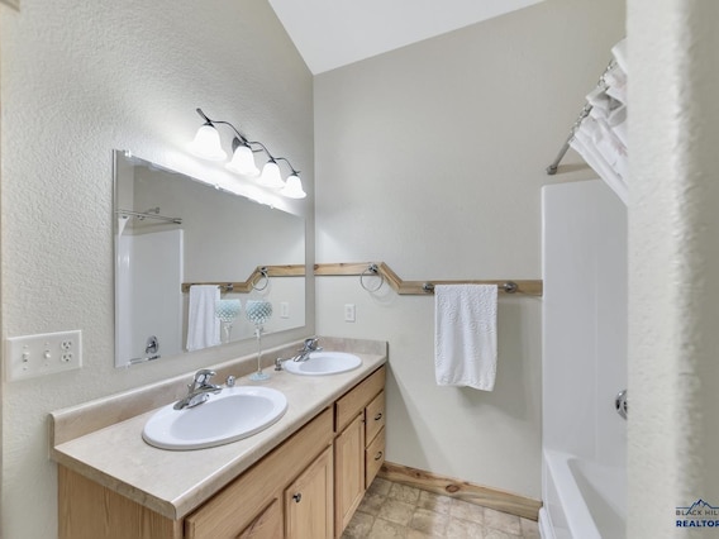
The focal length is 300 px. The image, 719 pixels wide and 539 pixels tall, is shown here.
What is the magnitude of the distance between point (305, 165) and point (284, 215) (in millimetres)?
455

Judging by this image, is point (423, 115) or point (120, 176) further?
point (423, 115)

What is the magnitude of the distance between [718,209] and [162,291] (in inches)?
56.5

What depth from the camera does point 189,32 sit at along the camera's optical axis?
1.27 metres

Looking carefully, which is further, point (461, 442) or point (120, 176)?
point (461, 442)

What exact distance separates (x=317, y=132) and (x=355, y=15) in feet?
2.29

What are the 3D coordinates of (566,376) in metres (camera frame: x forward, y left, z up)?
(1.60, -1.05, -0.54)

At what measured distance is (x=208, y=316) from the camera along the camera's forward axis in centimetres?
135

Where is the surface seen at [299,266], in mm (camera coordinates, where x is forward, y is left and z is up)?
(2015, 414, 22)

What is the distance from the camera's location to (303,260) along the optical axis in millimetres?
2052

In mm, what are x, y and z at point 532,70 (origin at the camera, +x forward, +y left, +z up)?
(1699, -930, 1085)

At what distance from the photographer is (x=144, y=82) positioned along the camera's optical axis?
3.59 feet

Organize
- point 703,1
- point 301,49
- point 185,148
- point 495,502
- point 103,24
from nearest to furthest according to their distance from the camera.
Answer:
1. point 703,1
2. point 103,24
3. point 185,148
4. point 495,502
5. point 301,49

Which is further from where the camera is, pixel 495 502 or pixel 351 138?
pixel 351 138

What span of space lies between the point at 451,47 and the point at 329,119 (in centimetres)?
86

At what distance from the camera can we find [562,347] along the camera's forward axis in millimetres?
1609

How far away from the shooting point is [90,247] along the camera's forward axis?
94 centimetres

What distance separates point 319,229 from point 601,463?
6.66 feet

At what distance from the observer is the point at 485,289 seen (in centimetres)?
169

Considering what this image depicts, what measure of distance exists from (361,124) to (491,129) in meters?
0.82

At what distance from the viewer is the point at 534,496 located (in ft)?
5.49

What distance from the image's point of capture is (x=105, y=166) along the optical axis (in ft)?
3.22

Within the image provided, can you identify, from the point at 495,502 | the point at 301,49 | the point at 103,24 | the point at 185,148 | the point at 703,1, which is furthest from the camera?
the point at 301,49
